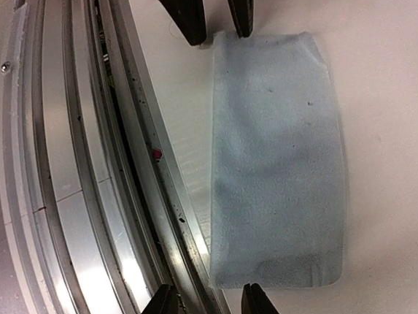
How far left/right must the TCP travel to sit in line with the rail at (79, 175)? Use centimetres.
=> Probably 6.9 centimetres left.
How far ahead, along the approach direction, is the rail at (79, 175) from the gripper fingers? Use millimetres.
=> 47 millimetres from the fingertips.
